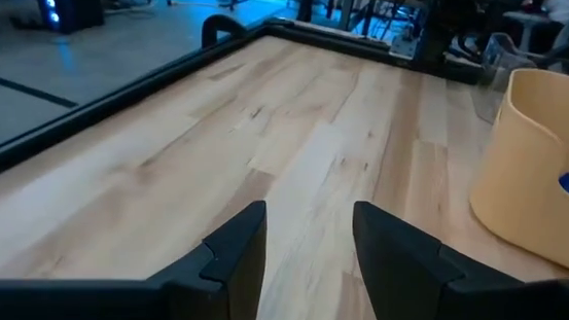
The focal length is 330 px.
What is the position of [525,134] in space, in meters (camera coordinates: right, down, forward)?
(0.188, -0.020, 0.260)

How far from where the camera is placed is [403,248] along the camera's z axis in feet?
0.24

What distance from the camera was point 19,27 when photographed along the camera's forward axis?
3.21 metres

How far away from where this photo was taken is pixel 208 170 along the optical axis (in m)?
0.35

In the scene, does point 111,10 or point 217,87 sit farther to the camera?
point 111,10

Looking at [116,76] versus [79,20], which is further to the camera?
[79,20]

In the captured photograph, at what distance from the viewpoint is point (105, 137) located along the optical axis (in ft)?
1.22

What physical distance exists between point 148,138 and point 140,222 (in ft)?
0.43

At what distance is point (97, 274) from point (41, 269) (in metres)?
0.04

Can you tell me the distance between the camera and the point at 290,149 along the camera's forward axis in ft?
1.32

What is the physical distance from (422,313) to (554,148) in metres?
0.25

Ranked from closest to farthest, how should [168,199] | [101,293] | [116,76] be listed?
[101,293]
[168,199]
[116,76]

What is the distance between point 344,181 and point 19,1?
4383 millimetres

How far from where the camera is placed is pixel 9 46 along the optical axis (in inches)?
110.92

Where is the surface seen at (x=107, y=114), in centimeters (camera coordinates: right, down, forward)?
(-21.8, -5.6, 40.5)

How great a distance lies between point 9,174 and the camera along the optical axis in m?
0.31

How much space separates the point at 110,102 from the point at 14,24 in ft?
13.02

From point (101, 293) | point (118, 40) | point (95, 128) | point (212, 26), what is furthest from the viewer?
point (118, 40)

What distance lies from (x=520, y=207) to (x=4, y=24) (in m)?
4.42

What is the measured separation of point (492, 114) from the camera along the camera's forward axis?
0.56 metres

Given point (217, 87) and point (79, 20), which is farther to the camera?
point (79, 20)

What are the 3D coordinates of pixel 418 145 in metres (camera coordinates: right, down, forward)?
(0.179, -0.019, 0.448)

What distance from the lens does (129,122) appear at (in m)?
0.40
